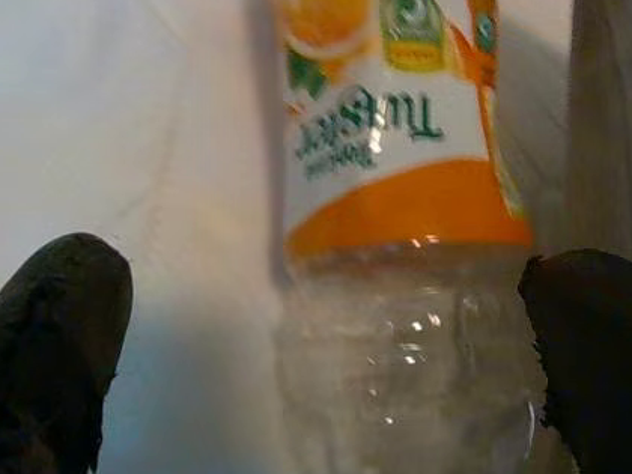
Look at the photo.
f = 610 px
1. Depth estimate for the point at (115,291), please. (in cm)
8.9 cm.
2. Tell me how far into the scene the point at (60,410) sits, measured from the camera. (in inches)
2.7 in.
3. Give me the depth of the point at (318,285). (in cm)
14.1 cm.
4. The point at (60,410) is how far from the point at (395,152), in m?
0.083 m.
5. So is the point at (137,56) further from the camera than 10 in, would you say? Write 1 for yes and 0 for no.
0
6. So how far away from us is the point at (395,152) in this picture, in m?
0.127 m.
